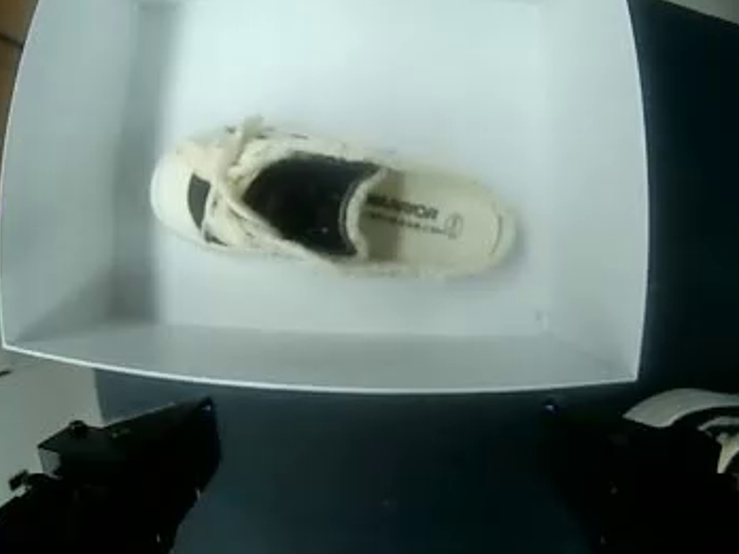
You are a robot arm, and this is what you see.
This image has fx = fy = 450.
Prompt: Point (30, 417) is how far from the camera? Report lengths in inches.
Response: 44.8 in

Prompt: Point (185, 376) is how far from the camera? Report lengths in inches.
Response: 8.5 in

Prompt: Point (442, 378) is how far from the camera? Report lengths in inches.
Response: 9.1 in

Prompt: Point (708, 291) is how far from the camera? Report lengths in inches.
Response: 13.4 in

